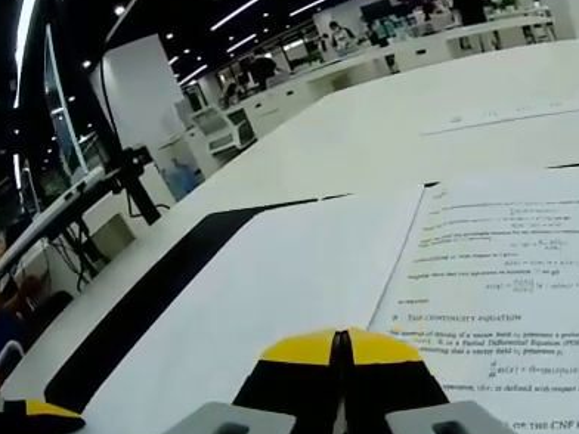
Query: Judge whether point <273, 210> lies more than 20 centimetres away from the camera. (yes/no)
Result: yes
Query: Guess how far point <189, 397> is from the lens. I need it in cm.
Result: 14.4
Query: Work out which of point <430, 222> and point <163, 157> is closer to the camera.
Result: point <430, 222>
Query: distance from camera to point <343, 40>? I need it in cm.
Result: 504.8
